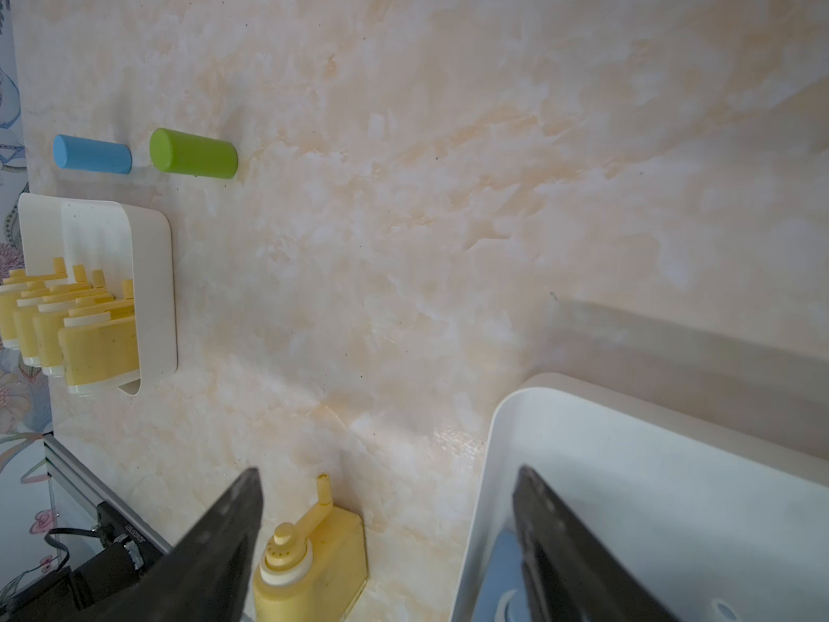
Of the small blue cylinder seen at (79, 153) and the yellow sharpener seen at (309, 580), the one nearer the lens is the yellow sharpener.
The green cylinder seen at (182, 153) is at a depth of 26.5 centimetres.
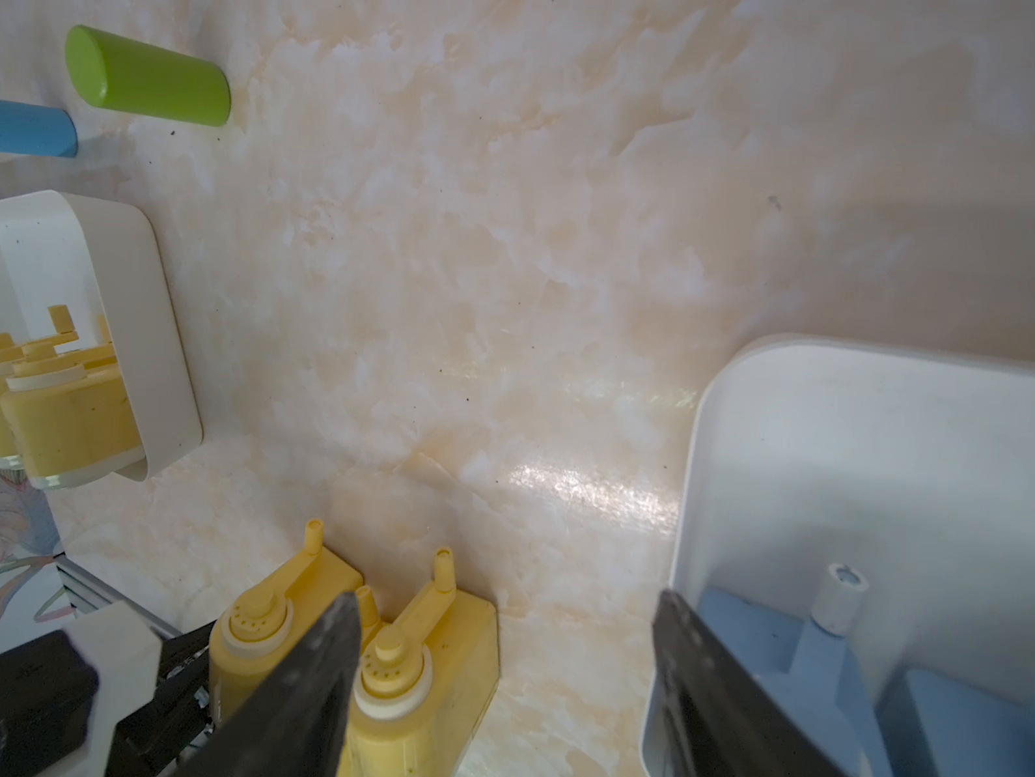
The yellow sharpener seen at (262, 625) is at a depth of 22.5 centimetres.
